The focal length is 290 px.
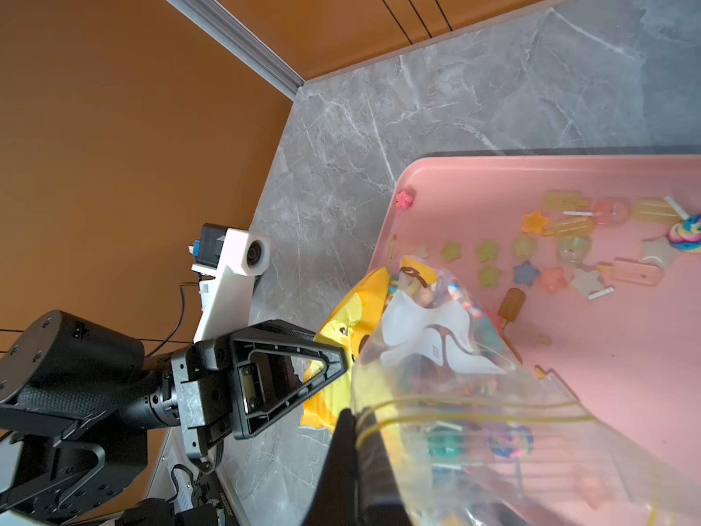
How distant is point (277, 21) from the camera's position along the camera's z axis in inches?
21.57

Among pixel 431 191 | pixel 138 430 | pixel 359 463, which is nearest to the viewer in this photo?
pixel 359 463

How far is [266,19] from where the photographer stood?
1.823ft

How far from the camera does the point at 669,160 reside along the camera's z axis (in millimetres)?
209

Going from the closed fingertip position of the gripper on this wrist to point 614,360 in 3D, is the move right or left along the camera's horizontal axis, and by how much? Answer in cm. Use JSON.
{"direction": "right", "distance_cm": 18.8}

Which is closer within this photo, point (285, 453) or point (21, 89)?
point (285, 453)

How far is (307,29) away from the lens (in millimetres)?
539

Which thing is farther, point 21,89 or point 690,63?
point 21,89

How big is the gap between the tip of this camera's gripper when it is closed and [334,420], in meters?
0.127

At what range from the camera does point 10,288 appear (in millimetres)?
495

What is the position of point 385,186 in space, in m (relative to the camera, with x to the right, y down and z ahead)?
(0.050, -0.102, 0.416)

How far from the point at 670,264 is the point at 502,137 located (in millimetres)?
181

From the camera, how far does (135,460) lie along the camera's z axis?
0.245 meters

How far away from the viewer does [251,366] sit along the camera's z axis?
8.15 inches

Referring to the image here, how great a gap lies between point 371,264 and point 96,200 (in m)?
0.515

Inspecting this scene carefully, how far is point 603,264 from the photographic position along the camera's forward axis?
0.227m

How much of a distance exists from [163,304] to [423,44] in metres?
0.672

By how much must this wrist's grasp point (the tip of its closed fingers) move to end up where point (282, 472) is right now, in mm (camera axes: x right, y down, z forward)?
(-98, 224, 325)

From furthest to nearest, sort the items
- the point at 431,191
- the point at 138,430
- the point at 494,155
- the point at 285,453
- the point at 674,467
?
the point at 285,453, the point at 431,191, the point at 494,155, the point at 138,430, the point at 674,467

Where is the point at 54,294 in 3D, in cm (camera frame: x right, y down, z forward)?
(-52.0, 5.1, 53.0)

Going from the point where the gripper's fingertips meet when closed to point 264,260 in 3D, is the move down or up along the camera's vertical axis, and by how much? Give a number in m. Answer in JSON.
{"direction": "up", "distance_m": 0.051}

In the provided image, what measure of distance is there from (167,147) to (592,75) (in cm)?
66.7

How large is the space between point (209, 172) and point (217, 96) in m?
0.147

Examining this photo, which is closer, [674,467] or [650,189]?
[674,467]

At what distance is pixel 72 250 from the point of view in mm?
531

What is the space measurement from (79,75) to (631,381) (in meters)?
0.792

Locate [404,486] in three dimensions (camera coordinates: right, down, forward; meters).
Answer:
(0.016, 0.061, 0.087)
